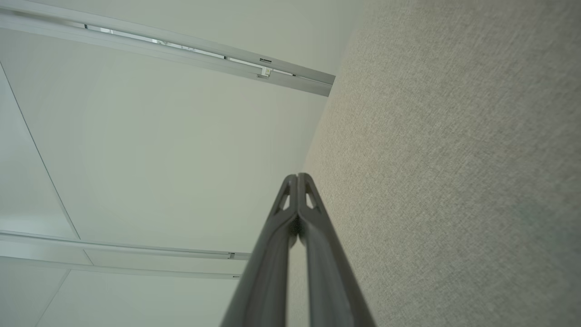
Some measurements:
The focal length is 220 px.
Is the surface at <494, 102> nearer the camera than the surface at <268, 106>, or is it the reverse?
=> surface at <494, 102>
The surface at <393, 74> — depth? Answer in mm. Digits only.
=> 227
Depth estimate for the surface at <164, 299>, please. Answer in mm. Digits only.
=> 1143
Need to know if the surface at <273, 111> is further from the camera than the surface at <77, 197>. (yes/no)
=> No
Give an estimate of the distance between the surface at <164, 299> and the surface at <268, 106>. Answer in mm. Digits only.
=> 1134
